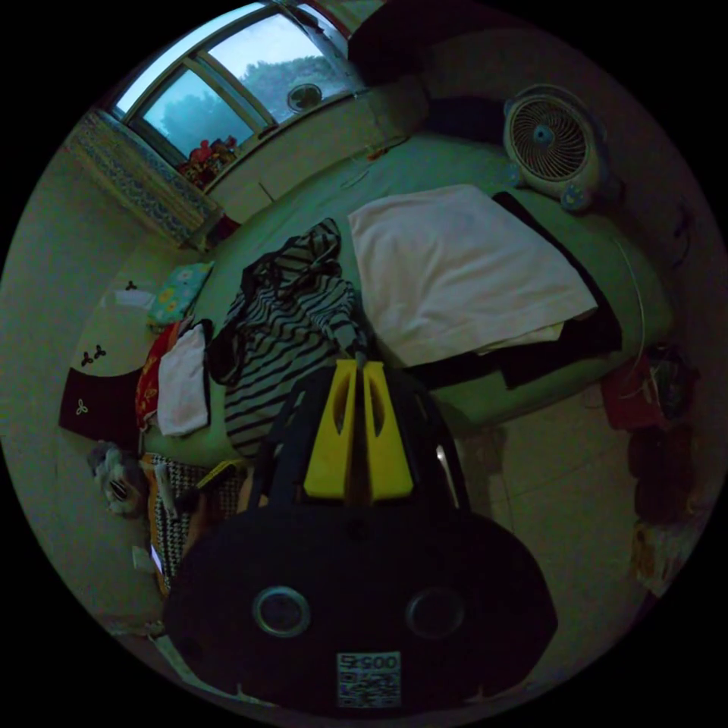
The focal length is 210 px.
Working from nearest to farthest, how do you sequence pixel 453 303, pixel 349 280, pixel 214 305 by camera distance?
pixel 453 303 → pixel 349 280 → pixel 214 305

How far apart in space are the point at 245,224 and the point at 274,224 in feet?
2.678

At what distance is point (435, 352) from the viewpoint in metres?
0.326

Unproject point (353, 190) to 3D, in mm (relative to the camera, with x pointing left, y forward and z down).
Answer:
(58, 788, -824)

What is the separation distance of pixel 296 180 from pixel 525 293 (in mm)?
2039

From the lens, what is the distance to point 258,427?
0.494m

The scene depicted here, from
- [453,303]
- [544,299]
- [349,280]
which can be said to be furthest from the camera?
[349,280]

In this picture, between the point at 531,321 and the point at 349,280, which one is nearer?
the point at 531,321

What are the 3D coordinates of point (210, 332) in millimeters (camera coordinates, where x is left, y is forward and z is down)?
(675, 776, -160)

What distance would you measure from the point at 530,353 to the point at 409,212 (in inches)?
14.54

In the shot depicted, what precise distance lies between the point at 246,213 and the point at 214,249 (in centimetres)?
52.0

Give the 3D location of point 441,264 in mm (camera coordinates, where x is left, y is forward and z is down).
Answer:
(-125, 317, -174)

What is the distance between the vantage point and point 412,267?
13.36 inches

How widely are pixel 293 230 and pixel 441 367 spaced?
0.967 m

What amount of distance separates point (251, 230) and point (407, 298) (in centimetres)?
160.6

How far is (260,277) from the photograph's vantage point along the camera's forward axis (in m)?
0.674

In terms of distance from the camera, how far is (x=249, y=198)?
1391mm

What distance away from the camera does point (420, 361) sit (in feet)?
1.128

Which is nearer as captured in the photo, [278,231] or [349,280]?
[349,280]

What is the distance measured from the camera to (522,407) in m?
0.317

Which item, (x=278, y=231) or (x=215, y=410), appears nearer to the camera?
(x=215, y=410)

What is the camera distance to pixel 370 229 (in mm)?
385

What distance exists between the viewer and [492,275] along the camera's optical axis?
273 mm
